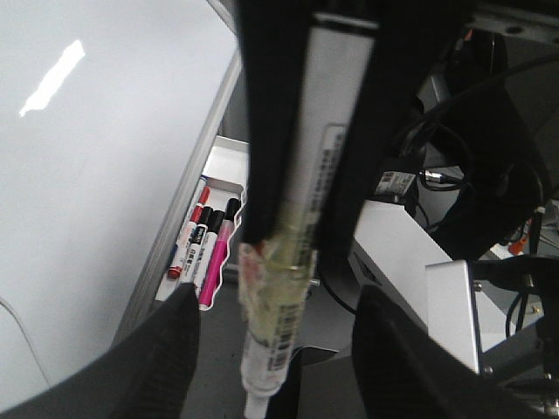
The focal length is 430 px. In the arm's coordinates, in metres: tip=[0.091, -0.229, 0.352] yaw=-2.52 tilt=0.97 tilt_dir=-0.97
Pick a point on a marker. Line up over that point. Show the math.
Marker: at (293, 289)
Where the gripper would land: (278, 314)
Offset right in the picture ~ 0.003 m
Offset up in the picture ~ 0.003 m
Picture right, in the arm's axes = (cos(yaw), sin(yaw)) = (cos(-2.52), sin(-2.52)) = (-0.813, -0.582)
Picture up, in the arm's axes = (-sin(yaw), cos(yaw)) = (0.582, -0.813)
Move = offset right * picture right + offset up * picture up = 0.003 * (-0.813, -0.582) + 0.003 * (0.582, -0.813) = (-0.001, -0.004) m
Target = tip + move = (0.091, -0.229) + (-0.001, -0.004) = (0.090, -0.233) m
Distance to move = sqrt((-0.001)**2 + (-0.004)**2) = 0.004 m
Lined up already (within 0.02 m)? 0.004 < 0.02, so yes
